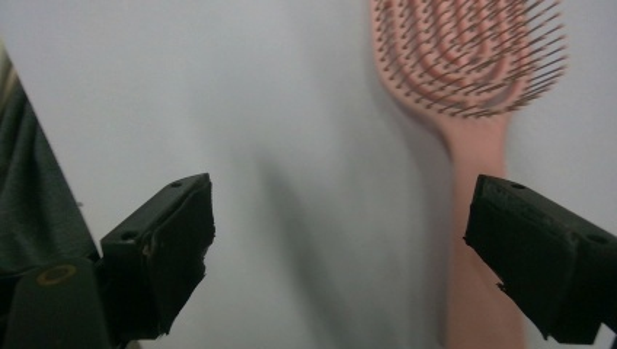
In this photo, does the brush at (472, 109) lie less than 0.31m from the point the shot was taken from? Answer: Yes.
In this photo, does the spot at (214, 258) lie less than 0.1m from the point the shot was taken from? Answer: No.
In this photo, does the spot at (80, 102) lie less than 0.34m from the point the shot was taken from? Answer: Yes.
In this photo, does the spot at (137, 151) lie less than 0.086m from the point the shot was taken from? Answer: No.
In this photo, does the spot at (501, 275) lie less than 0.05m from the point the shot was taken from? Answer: No.
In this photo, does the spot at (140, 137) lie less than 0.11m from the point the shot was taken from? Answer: No.
